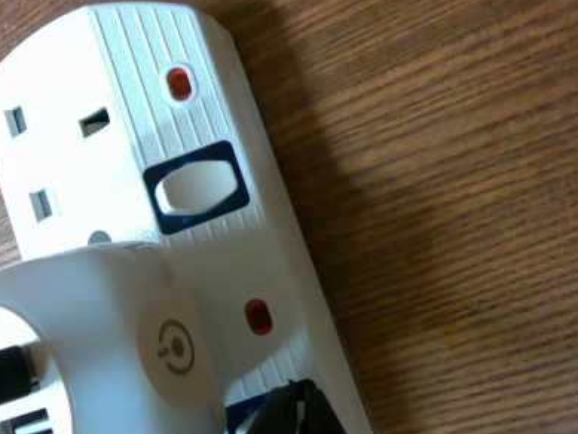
**Question:** How far is point (234, 34) from me, looking through this camera? A rough figure will do. Spell it out.
**Answer:** one hundred twenty-six millimetres

**Question:** How far is point (280, 131) from me, looking through this camera? A rough figure will do. Spell it out.
**Answer:** one hundred twenty-two millimetres

**Question:** How far is point (135, 419) from me, looking through this camera? A rough figure will do. Spell it out.
**Answer:** seventy-two millimetres

